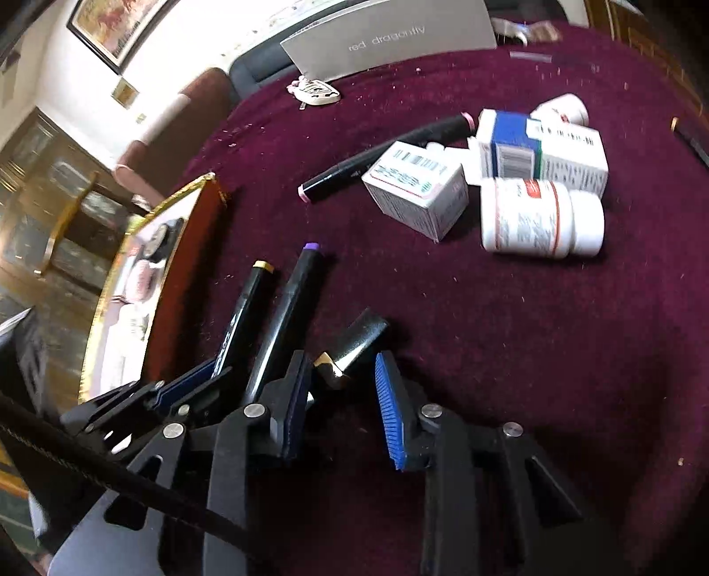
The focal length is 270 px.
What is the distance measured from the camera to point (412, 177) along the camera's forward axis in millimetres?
126

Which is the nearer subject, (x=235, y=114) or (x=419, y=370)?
(x=419, y=370)

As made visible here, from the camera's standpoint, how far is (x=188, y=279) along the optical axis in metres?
0.225

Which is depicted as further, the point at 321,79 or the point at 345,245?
the point at 321,79

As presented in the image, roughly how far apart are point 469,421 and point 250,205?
25.8cm

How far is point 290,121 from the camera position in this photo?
316 mm

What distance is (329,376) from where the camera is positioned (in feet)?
0.379

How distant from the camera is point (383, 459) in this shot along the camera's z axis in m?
0.107

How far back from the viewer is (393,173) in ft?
0.435

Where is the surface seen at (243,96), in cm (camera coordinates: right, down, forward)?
(-56.4, -113.3, 121.7)

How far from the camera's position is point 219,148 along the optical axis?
418 mm

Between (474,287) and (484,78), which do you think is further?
(484,78)

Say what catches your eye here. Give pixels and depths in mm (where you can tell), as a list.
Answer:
- gold band (330,367)
- white bottle (541,219): 87 mm

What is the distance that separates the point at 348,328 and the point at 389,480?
75 mm

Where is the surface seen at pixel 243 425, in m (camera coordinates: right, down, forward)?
(-0.028, 0.039, 0.069)

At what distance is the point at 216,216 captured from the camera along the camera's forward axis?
26.7cm

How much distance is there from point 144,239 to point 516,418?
0.493m

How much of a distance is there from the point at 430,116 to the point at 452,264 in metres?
0.150
